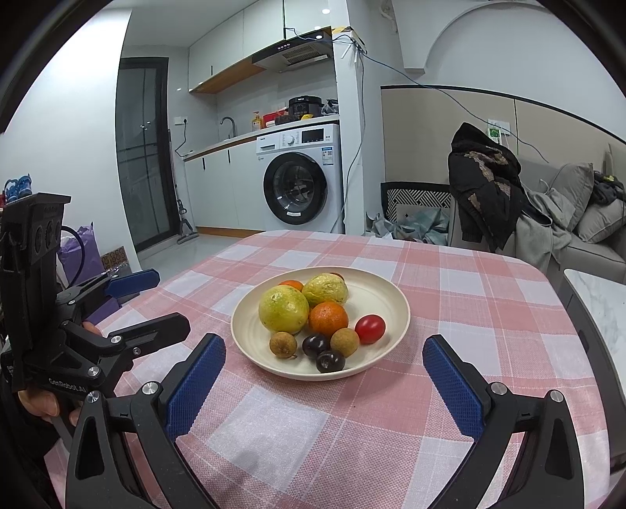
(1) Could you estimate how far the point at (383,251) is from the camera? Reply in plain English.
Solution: The point at (383,251) is at a depth of 45.4 cm.
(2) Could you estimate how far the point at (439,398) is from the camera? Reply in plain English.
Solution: The point at (439,398) is at a depth of 16.6 cm.
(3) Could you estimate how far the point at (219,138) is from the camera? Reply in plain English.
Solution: The point at (219,138) is at a depth of 242.4 cm.
